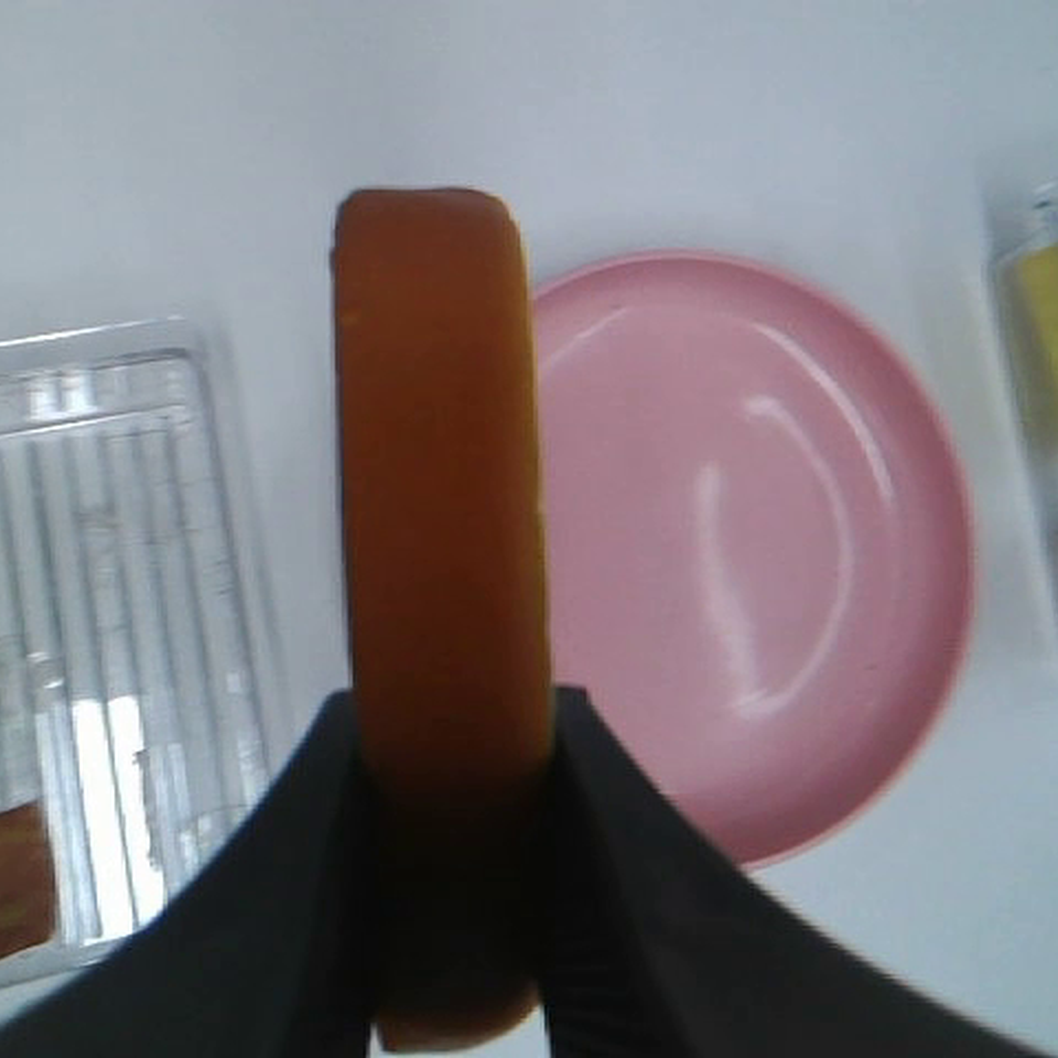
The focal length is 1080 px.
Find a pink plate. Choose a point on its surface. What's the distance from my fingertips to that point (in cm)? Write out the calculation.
Where the fingertips would meet: at (444, 766), depth ~ 12.1 cm
Pink plate: at (761, 563), depth ~ 40.0 cm
Ahead = object depth - fingertip depth = 40.0 - 12.1 = 27.9 cm
Right of the fingertips ~ 11.6 cm
Down from the fingertips ~ -0.1 cm
Straight-line distance = sqrt(ahead**2 + right**2 + down**2) = sqrt(27.9**2 + 11.6**2 + (-0.1)**2) = 30.2 cm
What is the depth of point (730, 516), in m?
0.400
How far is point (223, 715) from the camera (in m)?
0.364
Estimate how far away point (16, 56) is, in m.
0.384
